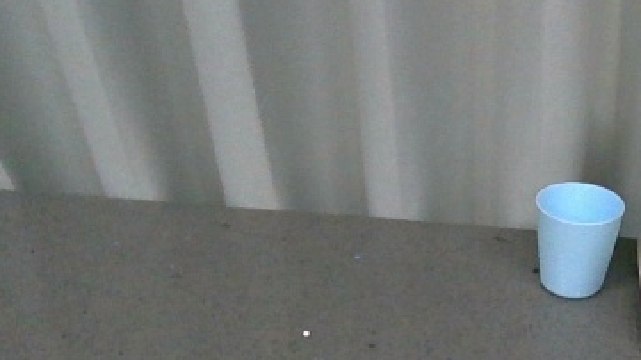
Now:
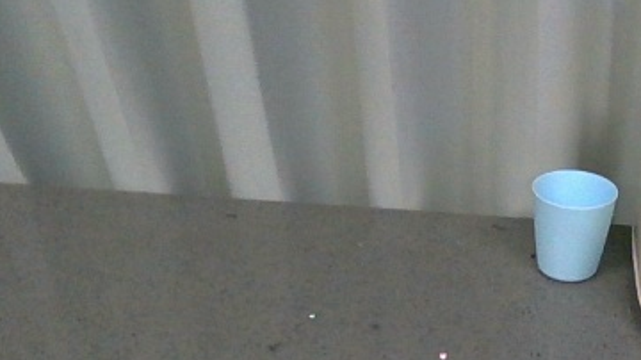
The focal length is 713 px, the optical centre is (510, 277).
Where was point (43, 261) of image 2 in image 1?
[29, 271]
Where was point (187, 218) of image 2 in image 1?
[180, 227]
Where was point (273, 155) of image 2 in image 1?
[268, 163]
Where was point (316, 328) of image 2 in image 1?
[310, 347]
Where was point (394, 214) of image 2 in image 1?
[393, 225]
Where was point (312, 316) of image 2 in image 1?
[306, 333]
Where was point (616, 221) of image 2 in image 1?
[623, 234]
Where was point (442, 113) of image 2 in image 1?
[443, 121]
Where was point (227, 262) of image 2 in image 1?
[219, 275]
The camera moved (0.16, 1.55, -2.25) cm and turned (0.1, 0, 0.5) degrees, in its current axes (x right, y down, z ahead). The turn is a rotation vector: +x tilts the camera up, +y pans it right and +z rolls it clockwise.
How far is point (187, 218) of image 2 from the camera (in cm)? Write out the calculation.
Match in image 1: (180, 227)
Lens distortion: small
Corrected for the turn = (180, 227) rotated by (-0.1, 0, -0.5) degrees = (180, 231)
Disparity in y = 231 - 218 = 13 px
Pixels from centre = 231 - 277 = -46 px
Depth = (focal length * move down - pixels from centre * move ahead) / disparity = (713 * 1.55 - (-46) * (-2.25)) / 13 = (1105.15 - 103.5) / 13 = 1001.65 / 13 = 77.0 cm
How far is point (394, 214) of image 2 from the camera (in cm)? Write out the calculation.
Match in image 1: (393, 225)
Lens distortion: small
Corrected for the turn = (393, 225) rotated by (-0.1, 0, -0.5) degrees = (393, 227)
Disparity in y = 227 - 214 = 13 px
Pixels from centre = 227 - 277 = -50 px
Depth = (focal length * move down - pixels from centre * move ahead) / disparity = (713 * 1.55 - (-50) * (-2.25)) / 13 = (1105.15 - 112.5) / 13 = 992.65 / 13 = 76.4 cm
